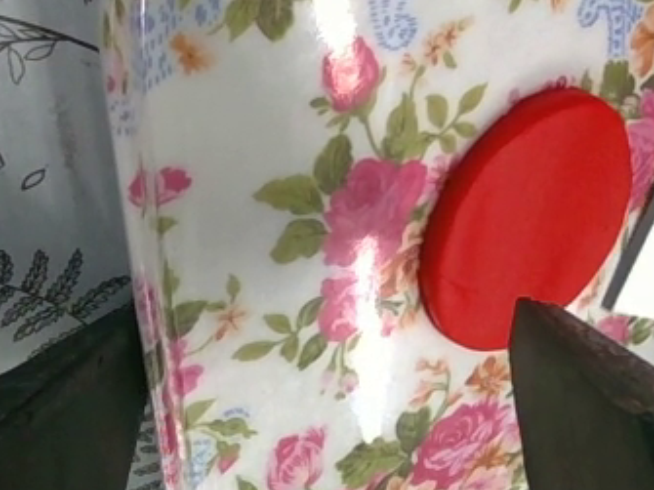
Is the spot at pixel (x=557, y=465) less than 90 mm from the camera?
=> no
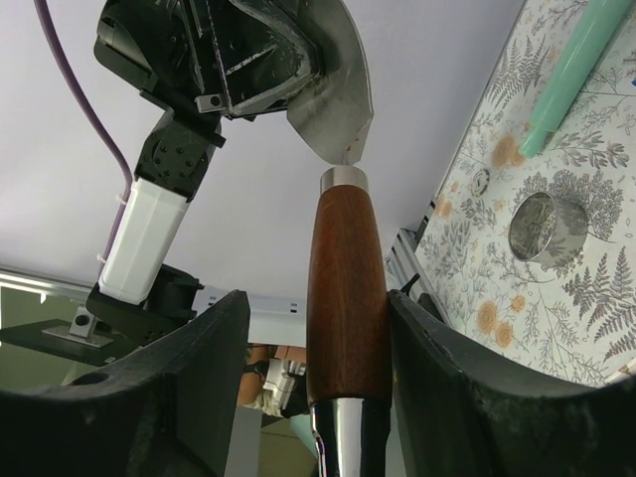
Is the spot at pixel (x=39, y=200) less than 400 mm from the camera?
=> no
